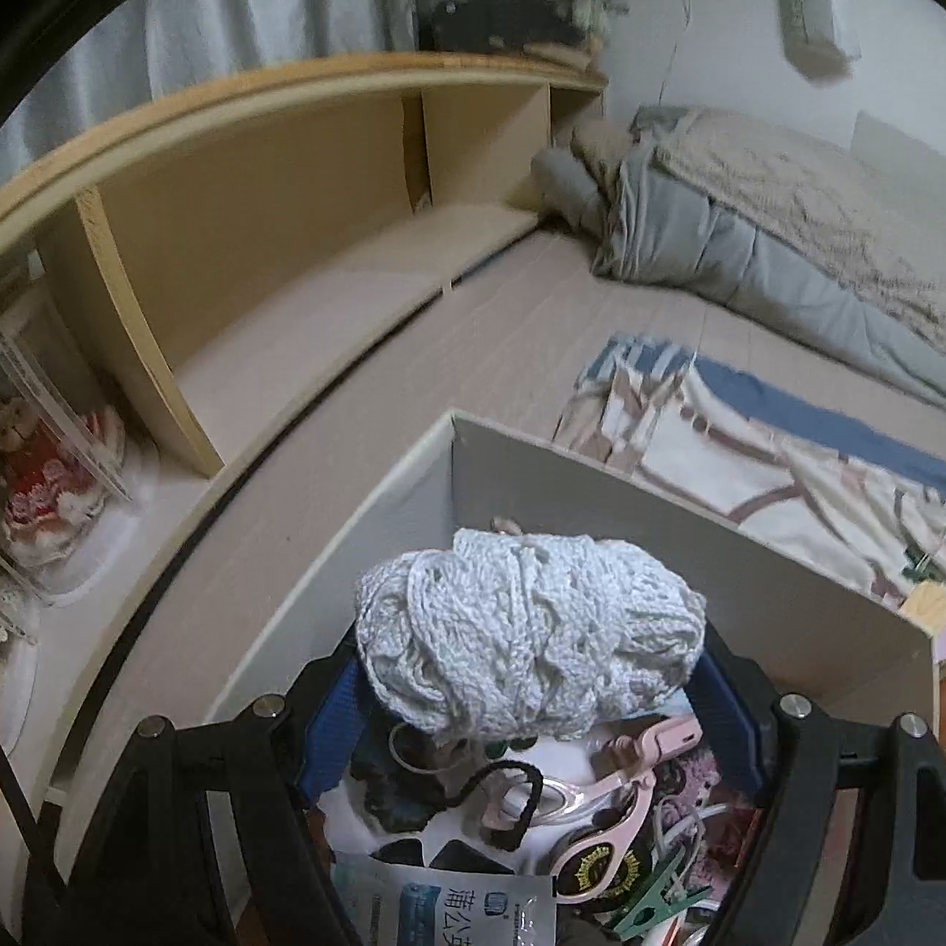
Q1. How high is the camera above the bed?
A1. 26.1 cm.

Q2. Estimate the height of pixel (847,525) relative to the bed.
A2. 1.6 cm.

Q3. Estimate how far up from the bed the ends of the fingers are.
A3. 13.7 cm.

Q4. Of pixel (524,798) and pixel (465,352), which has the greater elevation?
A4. Pixel (524,798).

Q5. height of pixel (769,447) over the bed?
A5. 3.3 cm.

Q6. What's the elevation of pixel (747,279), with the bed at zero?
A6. 5.7 cm.

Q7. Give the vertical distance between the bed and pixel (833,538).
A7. 1.5 cm.

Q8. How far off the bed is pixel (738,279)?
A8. 5.3 cm.

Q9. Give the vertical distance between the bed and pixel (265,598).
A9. 0.0 cm.

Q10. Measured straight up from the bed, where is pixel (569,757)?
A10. 4.2 cm.

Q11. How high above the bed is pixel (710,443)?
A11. 2.7 cm.

